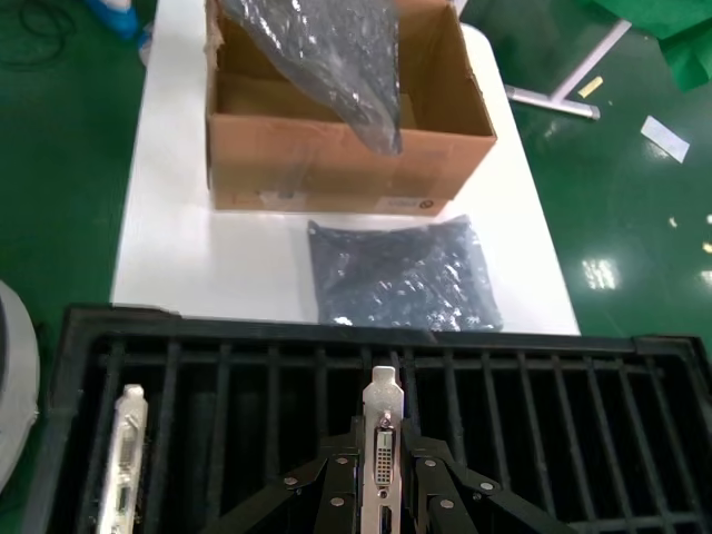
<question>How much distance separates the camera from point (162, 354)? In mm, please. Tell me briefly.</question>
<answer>From where the picture was taken, point (162, 354) is about 338 mm away.</answer>
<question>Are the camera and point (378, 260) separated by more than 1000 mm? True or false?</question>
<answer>false</answer>
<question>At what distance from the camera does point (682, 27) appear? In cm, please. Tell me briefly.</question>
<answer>Along the camera's viewing axis, point (682, 27) is 152.1 cm out.</answer>
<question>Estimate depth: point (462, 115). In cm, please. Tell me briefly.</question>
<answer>The estimated depth of point (462, 115) from the camera is 55.1 cm.</answer>
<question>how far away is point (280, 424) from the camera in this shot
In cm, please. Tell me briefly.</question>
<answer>Point (280, 424) has a depth from the camera of 36.5 cm.</answer>
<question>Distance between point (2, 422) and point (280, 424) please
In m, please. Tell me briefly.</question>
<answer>The segment joining point (2, 422) and point (280, 424) has a length of 0.746 m.</answer>
